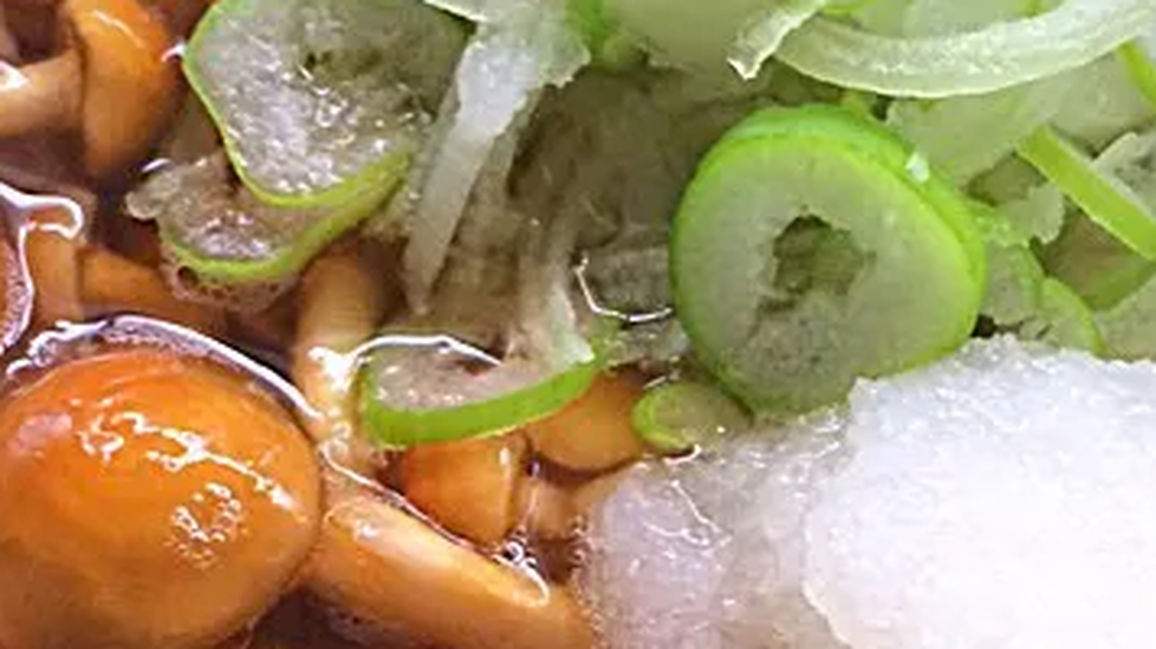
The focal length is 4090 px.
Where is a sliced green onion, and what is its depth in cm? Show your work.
Position in the image: (819, 261)
Opposite edges: (673, 251), (985, 267)
Span in the image = √((985 − 673)² + (267 − 251)²) = 312 px
Physical span ≈ 2.0 cm
Depth = focal length × physical span / span in the image = 4090 × 2.0 / 312 = 26.2 cm
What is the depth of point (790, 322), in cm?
26.2
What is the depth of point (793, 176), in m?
0.254
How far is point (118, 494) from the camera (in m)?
0.241
